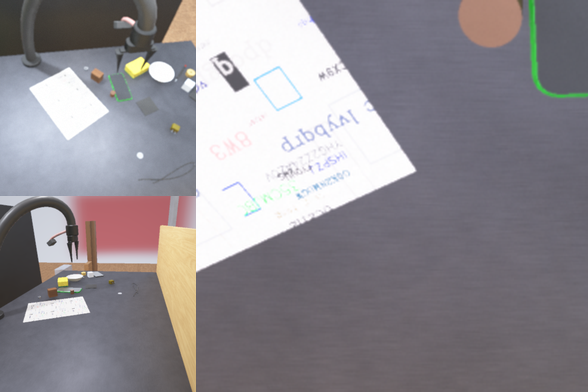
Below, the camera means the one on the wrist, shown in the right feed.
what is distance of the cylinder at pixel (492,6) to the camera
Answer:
0.268 meters
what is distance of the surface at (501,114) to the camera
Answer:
0.316 meters
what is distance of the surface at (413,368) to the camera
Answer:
0.403 meters
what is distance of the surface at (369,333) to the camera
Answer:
0.394 meters
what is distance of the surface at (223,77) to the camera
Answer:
0.329 meters
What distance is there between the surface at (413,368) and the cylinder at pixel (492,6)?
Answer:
0.208 meters
